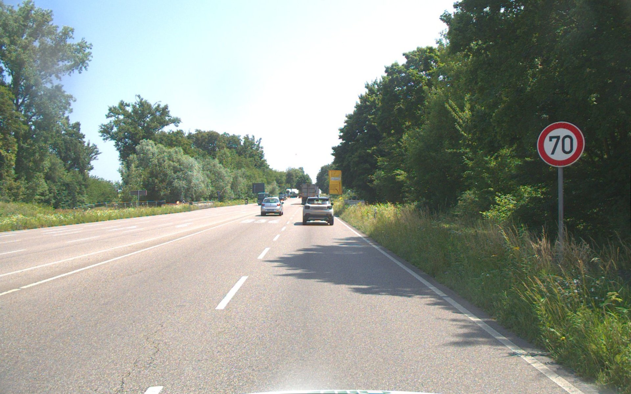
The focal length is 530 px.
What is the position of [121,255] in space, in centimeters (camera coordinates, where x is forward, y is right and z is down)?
(1440, -540, 161)

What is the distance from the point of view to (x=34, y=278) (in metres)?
10.3

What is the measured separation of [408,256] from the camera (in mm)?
13124

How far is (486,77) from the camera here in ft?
44.1

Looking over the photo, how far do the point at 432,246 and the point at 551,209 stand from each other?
1088 centimetres

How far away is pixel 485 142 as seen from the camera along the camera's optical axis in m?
19.6

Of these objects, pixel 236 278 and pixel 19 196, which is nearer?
pixel 236 278

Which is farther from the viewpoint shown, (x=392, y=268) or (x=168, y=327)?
(x=392, y=268)

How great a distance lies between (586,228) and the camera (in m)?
19.3

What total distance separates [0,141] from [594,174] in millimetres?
62186

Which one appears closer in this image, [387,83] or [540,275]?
[540,275]

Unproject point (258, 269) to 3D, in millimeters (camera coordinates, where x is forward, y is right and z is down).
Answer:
(11716, -1381, 1595)

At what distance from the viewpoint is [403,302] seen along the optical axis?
7.94 m

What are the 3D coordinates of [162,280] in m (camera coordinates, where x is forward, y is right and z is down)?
(10.12, -3.01, 1.58)

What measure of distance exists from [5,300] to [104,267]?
398 cm

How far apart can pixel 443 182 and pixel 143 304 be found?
36.6 metres

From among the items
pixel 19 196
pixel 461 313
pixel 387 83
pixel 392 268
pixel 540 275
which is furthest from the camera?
pixel 19 196

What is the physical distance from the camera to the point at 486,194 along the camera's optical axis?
3038 centimetres

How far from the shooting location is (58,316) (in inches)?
275

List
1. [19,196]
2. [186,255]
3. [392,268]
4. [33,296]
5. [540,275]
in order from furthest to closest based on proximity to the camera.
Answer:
1. [19,196]
2. [186,255]
3. [392,268]
4. [33,296]
5. [540,275]

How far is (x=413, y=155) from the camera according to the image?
129 ft

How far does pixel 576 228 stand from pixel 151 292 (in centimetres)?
1701

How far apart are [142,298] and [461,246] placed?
578cm
